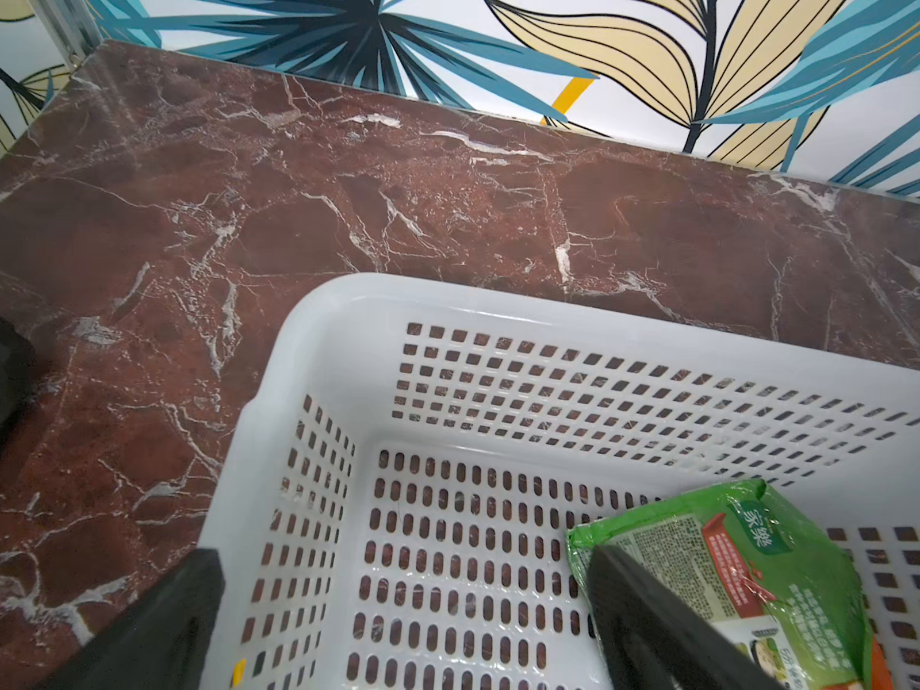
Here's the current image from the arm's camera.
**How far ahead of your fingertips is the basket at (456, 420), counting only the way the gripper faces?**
About 11.9cm along the axis.

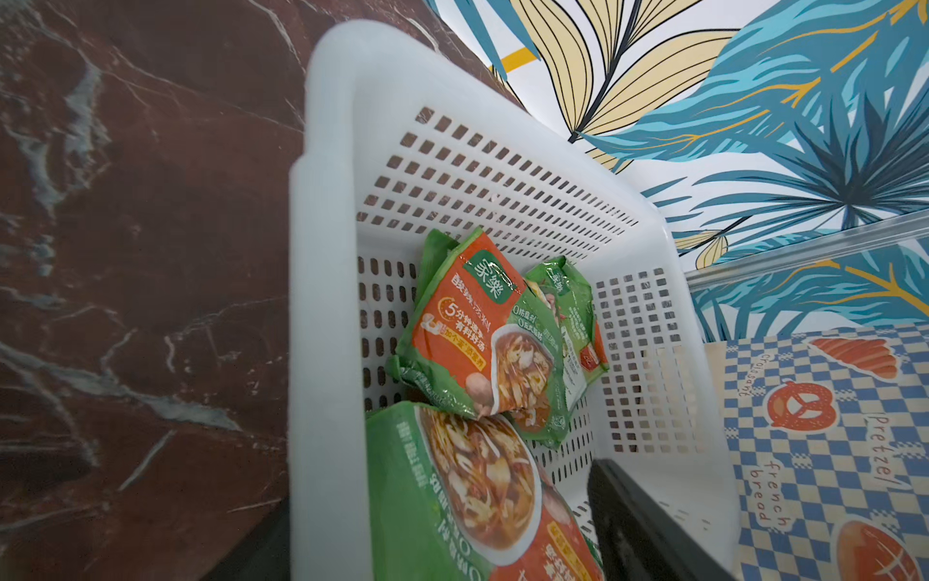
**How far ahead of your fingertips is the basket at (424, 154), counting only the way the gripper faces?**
About 10.6cm along the axis.

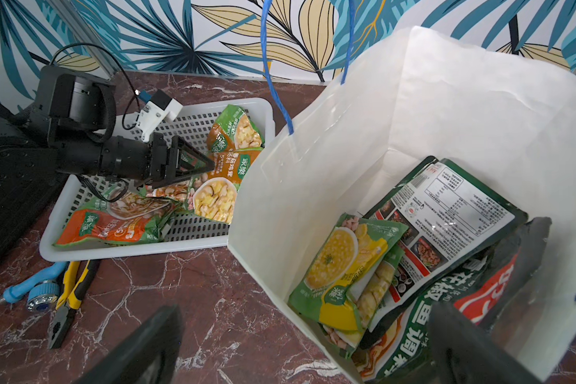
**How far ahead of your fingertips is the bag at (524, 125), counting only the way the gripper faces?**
About 19.5cm along the axis.

